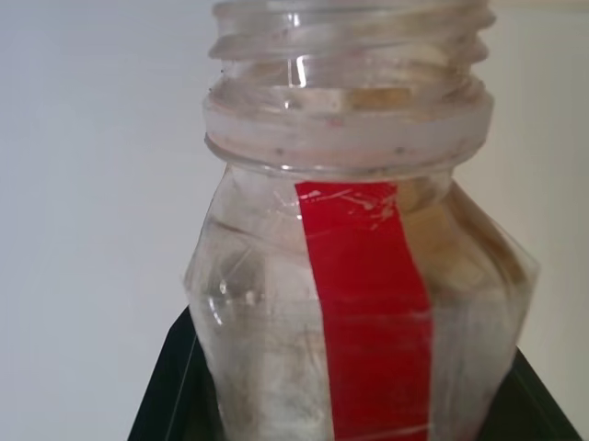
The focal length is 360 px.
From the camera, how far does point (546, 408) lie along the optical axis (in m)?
0.063

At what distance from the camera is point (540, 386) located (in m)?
0.068

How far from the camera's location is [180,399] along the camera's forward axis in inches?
2.36

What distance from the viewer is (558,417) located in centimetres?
6.3

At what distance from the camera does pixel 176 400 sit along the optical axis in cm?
6.0

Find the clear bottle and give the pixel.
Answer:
(369, 275)

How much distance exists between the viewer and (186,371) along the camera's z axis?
6.4cm
